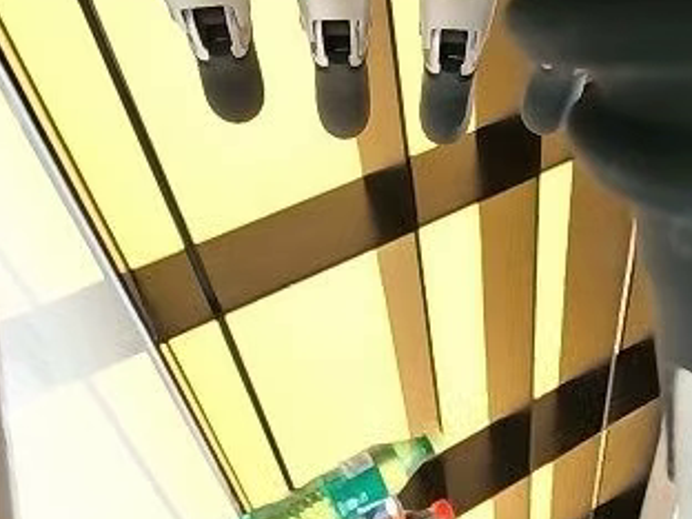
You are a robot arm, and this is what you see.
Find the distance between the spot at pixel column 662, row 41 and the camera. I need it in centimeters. 5.3
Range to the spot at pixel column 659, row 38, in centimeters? 5.3
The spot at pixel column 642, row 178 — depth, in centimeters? 6.0
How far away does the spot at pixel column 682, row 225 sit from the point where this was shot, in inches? 2.4
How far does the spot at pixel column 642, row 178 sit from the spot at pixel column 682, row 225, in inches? 0.2
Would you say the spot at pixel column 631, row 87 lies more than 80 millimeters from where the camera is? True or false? False
